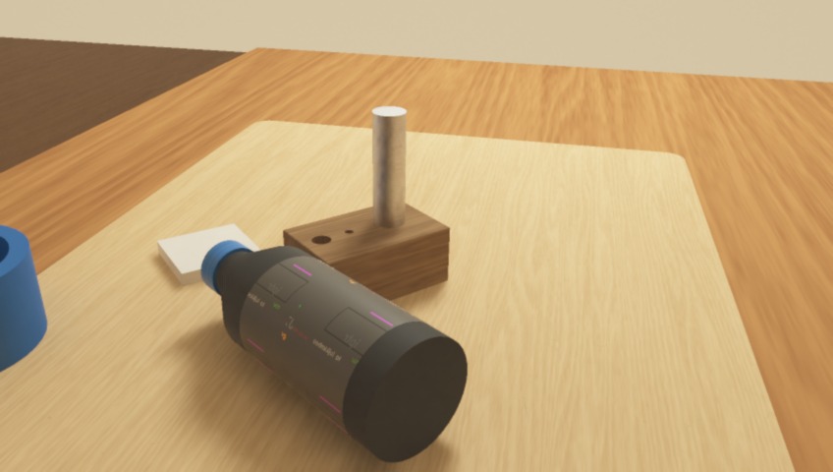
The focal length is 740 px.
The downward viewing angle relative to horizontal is 26 deg.
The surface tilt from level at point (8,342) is 90 deg.
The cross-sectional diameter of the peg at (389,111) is 2.0 cm.
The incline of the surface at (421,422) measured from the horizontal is 90 deg.
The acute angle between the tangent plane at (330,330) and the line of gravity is 54 deg.
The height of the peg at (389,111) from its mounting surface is 6.9 cm.
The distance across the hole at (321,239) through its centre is 1.2 cm.
